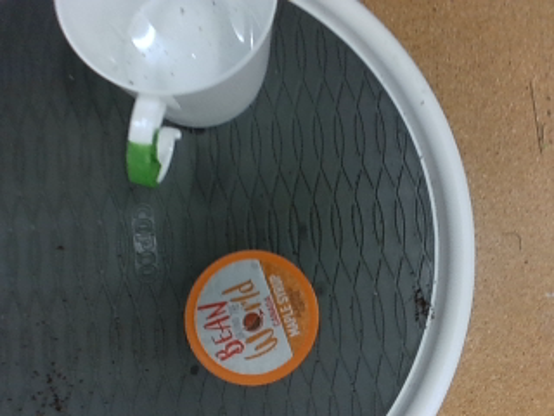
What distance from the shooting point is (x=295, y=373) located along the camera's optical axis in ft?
0.79

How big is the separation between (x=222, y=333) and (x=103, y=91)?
13.1 centimetres

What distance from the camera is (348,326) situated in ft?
0.81

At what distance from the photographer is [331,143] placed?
0.834 ft

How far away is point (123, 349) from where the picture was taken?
240mm

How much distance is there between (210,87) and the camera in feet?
0.57

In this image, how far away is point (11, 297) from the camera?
0.24 metres

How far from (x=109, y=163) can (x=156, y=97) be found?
0.271 ft

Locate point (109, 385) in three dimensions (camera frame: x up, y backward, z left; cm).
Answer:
(-7.9, -23.8, 7.8)

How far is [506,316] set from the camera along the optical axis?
423 millimetres

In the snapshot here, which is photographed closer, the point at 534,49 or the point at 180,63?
the point at 180,63

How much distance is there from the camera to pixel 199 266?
24.6 centimetres

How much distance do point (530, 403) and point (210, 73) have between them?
1.170 ft

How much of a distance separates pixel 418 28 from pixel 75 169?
0.32m

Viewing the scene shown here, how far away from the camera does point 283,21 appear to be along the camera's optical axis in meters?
0.26

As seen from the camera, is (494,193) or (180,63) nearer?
(180,63)

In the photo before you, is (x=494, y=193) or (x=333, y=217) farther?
(x=494, y=193)

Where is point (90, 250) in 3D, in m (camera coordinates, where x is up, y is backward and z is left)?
(-0.020, -0.245, 0.089)

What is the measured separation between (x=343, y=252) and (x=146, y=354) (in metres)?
0.10

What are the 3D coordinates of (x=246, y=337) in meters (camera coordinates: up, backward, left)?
(-0.048, -0.197, 0.014)

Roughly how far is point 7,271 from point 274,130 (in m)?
0.14
